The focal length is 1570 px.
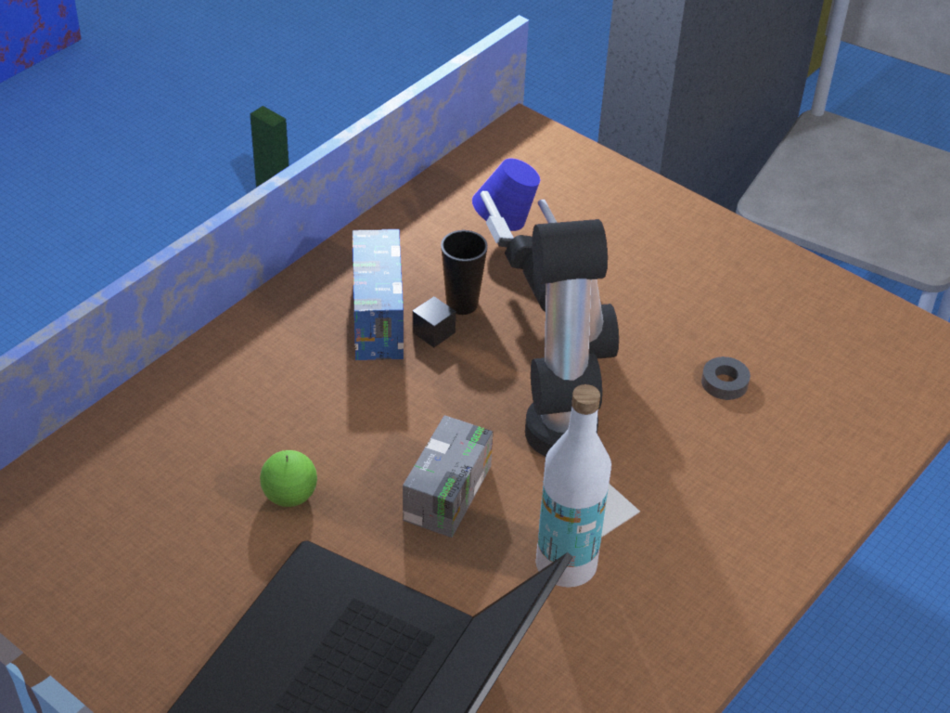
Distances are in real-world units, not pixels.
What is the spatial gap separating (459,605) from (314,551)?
19.1 cm

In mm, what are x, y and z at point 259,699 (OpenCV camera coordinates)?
(-244, 388, 1773)

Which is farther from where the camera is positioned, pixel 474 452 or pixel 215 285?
pixel 215 285

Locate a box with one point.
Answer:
(447, 476)

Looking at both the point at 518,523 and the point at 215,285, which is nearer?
the point at 518,523

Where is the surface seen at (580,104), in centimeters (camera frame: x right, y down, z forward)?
(27.6, -66.0, 410.9)

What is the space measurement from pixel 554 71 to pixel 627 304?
2059 mm

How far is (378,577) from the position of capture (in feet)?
6.229

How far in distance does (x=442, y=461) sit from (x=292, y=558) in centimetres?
22.0

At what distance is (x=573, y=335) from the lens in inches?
76.85

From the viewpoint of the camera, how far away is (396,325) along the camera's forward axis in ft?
6.996

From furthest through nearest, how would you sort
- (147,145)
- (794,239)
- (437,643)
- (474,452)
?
(147,145) > (794,239) > (474,452) > (437,643)

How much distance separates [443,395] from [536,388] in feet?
0.571

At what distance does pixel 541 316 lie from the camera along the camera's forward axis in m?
2.250

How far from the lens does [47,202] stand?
12.331 feet

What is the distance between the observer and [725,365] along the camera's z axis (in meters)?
2.166

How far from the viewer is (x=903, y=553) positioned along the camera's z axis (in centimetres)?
308.8

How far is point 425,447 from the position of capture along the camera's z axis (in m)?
1.972
